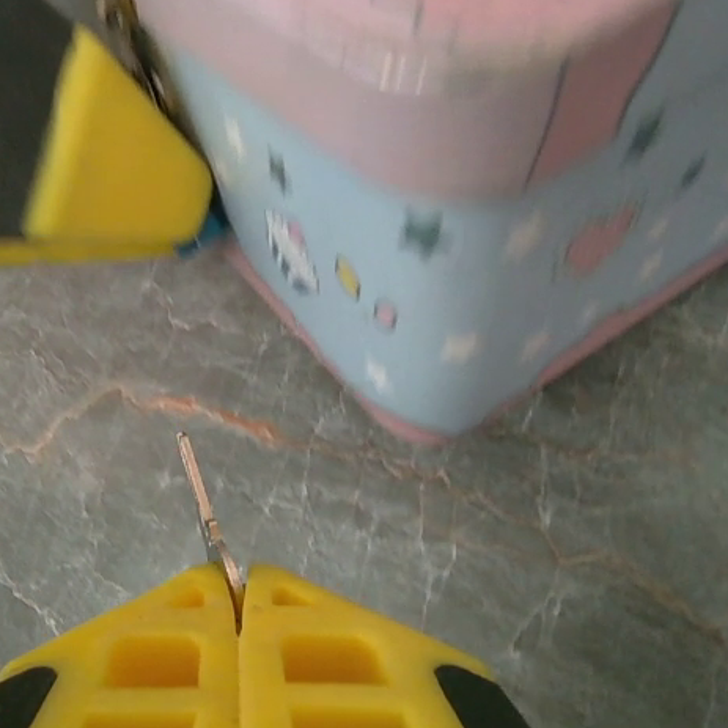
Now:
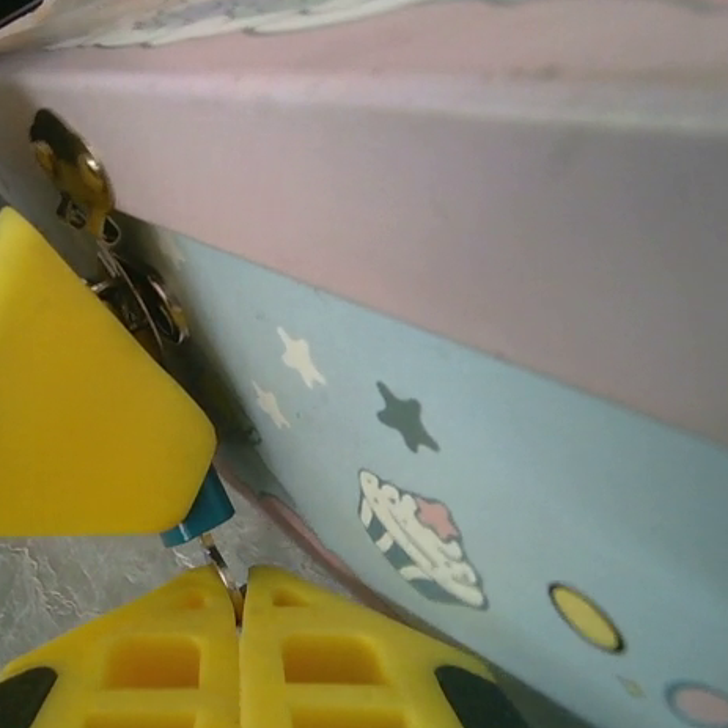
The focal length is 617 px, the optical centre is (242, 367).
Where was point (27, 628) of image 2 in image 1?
[42, 407]
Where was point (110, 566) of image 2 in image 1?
[114, 344]
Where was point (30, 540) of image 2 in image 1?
[35, 342]
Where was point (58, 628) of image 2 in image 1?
[71, 399]
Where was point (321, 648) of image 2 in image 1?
moved
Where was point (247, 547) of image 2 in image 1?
[233, 302]
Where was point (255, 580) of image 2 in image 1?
on the gripper
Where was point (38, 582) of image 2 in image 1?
[47, 372]
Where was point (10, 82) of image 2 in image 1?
out of view
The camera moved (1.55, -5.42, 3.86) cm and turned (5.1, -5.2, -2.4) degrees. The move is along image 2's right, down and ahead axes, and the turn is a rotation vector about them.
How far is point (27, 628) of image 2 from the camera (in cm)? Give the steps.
In image 1: (42, 407)
Lens distortion: small
Corrected for the turn = (42, 407) rotated by (-5.1, 5.2, 2.4) degrees = (98, 454)
Parallax in y = 454 - 628 = -174 px
Pixels from centre = 454 - 367 = 87 px
Depth = (focal length * move down - pixels from centre * move ahead) / parallax = (617 * (-5.42) - 87 * 3.86) / (-174) = (-3344.14 - 335.82) / (-174) = -3679.96 / (-174) = 21.1 cm
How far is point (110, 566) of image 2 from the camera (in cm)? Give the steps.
In image 1: (114, 344)
Lens distortion: small
Corrected for the turn = (114, 344) rotated by (-5.1, 5.2, 2.4) degrees = (171, 395)
Parallax in y = 395 - 566 = -171 px
Pixels from centre = 395 - 367 = 28 px
Depth = (focal length * move down - pixels from centre * move ahead) / parallax = (617 * (-5.42) - 28 * 3.86) / (-171) = (-3344.14 - 108.08) / (-171) = -3452.22 / (-171) = 20.2 cm
